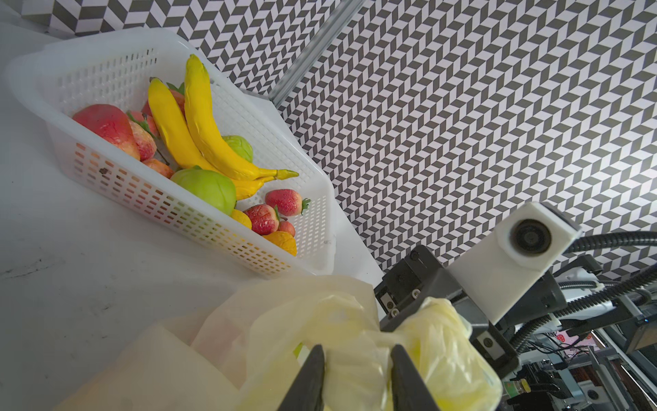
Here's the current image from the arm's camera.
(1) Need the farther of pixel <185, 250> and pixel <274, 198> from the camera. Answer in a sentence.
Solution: As for pixel <185, 250> and pixel <274, 198>, the farther away is pixel <274, 198>.
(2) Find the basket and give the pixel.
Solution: <177, 210>
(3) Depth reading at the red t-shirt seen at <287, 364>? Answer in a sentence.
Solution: I can't see the red t-shirt here.
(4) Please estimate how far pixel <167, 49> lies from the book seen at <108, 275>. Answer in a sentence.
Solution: No book in view, so I can't say.
